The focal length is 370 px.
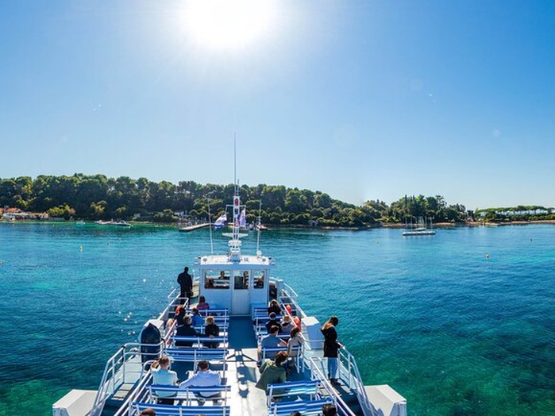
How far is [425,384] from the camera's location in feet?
58.6

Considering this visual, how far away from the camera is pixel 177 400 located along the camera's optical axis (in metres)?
8.66

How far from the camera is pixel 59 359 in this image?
18.8 metres

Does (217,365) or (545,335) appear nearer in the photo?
(217,365)

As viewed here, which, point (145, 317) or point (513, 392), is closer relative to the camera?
point (513, 392)

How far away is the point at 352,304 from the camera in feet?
108

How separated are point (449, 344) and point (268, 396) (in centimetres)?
1987

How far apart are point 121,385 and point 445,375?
15.9 m

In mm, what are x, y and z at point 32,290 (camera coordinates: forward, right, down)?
(34295, -23870, 8138)

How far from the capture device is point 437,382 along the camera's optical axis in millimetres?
18171

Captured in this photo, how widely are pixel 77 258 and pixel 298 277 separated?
36.3 metres

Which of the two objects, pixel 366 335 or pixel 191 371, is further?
pixel 366 335

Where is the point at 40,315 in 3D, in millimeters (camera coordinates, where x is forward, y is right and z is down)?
(26545, -17851, 8145)

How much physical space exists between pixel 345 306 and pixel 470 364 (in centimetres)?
1228

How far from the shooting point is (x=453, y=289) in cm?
4105

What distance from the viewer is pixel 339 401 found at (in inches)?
327

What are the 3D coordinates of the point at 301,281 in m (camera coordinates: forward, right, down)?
(43.59, 2.72, 8.71)

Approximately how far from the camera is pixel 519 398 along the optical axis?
55.7 feet

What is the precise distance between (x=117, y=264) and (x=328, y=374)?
1901 inches

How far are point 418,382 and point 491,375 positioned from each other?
165 inches

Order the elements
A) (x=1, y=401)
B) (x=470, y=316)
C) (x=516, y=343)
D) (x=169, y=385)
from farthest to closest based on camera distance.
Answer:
(x=470, y=316)
(x=516, y=343)
(x=1, y=401)
(x=169, y=385)

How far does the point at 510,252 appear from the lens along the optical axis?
76343 millimetres

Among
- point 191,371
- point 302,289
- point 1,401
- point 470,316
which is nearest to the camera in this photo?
point 191,371
